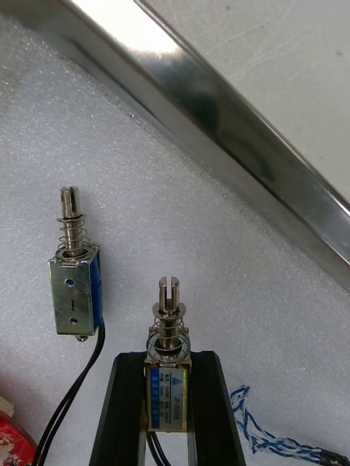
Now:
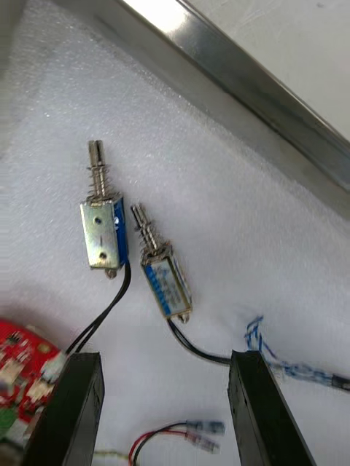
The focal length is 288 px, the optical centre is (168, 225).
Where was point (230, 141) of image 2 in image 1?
[227, 198]
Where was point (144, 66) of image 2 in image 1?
[131, 105]
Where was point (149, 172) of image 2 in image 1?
[130, 225]
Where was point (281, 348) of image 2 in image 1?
[267, 418]
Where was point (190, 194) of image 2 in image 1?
[177, 253]
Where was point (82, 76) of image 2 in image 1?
[55, 111]
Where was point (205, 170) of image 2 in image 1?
[196, 227]
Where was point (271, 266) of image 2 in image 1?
[263, 334]
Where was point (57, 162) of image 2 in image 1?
[22, 207]
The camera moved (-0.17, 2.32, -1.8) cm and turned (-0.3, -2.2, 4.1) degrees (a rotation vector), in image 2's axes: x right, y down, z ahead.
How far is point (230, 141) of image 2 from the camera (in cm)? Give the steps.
Match in image 1: (227, 198)
Lens distortion: small
Without the rotation = (227, 198) rotated by (0.3, 2.2, -4.1) degrees = (236, 192)
Shift in y = 192 - 141 = 51 px
Pixels from centre = 192 - 225 = -33 px
Depth = (focal length * move down - pixels from centre * move ahead) / shift = (288 * 2.32 - (-33) * (-1.8)) / 51 = (668.16 - 59.4) / 51 = 608.76 / 51 = 11.9 cm
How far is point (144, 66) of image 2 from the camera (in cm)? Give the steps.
Match in image 1: (131, 105)
Lens distortion: small
Without the rotation = (131, 105) rotated by (0.3, 2.2, -4.1) degrees = (134, 106)
Shift in y = 106 - 66 = 40 px
Pixels from centre = 106 - 225 = -119 px
Depth = (focal length * move down - pixels from centre * move ahead) / shift = (288 * 2.32 - (-119) * (-1.8)) / 40 = (668.16 - 214.2) / 40 = 453.96 / 40 = 11.3 cm
